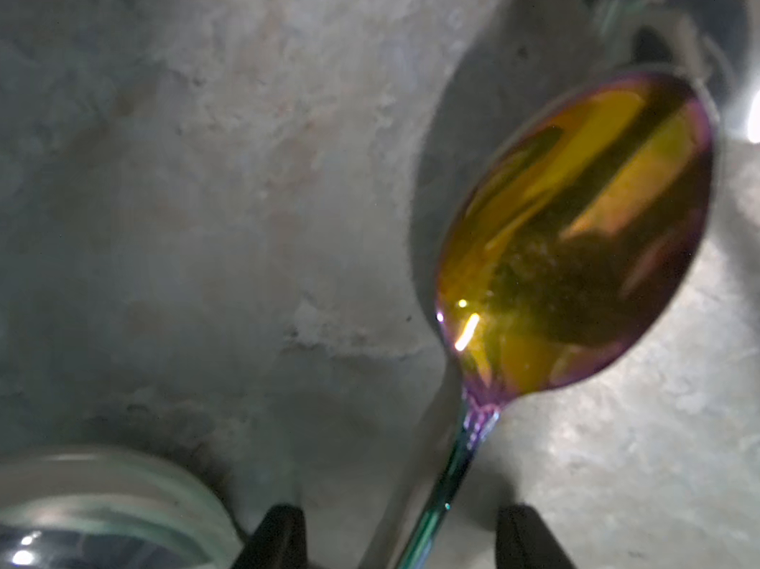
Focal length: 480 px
Prompt: Lateral offset, tool tip to the spoon at pixel <105, 510>? (in millimetres) A rough figure will do.
Response: left by 62mm

